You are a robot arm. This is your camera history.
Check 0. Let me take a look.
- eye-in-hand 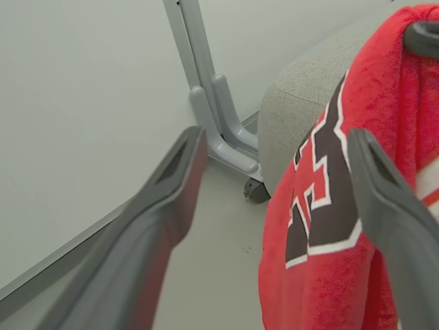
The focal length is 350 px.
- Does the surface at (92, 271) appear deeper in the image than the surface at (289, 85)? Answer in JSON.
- {"result": false}
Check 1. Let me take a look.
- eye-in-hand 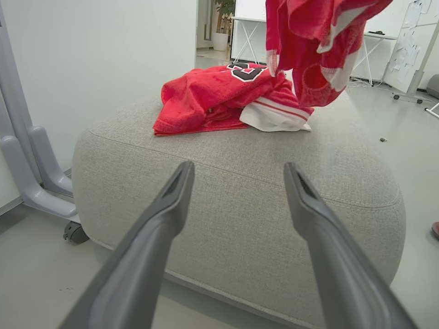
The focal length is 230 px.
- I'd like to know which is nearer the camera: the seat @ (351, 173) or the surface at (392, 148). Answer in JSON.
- {"result": "seat @ (351, 173)"}
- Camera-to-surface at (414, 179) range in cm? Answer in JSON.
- {"result_cm": 98}
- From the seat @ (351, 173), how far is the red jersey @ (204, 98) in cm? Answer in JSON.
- {"result_cm": 23}
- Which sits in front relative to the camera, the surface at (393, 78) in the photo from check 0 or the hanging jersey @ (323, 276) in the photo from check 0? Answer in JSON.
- {"result": "surface at (393, 78) in the photo from check 0"}
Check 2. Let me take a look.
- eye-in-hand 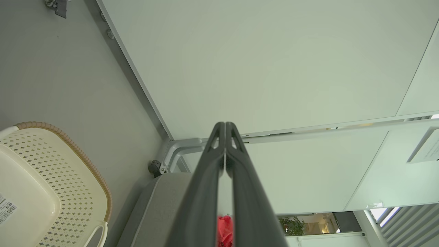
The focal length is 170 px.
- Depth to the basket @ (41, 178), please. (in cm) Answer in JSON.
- {"result_cm": 38}
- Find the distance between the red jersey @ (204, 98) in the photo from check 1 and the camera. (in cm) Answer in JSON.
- {"result_cm": 33}
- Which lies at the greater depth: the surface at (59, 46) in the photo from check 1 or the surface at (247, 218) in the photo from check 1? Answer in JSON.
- {"result": "surface at (59, 46) in the photo from check 1"}
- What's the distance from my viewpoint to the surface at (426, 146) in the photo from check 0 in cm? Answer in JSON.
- {"result_cm": 12}
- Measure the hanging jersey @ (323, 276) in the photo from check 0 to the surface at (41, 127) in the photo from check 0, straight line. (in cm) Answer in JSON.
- {"result_cm": 60}
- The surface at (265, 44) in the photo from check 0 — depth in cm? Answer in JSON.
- {"result_cm": 89}
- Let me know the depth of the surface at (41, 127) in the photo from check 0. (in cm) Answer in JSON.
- {"result_cm": 62}
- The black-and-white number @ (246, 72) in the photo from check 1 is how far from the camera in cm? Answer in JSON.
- {"result_cm": 33}
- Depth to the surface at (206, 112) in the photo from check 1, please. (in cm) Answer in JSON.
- {"result_cm": 34}
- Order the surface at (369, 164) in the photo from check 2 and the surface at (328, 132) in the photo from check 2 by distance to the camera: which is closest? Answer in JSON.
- {"result": "surface at (328, 132) in the photo from check 2"}
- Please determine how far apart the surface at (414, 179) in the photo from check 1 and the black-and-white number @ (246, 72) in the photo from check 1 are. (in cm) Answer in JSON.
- {"result_cm": 111}
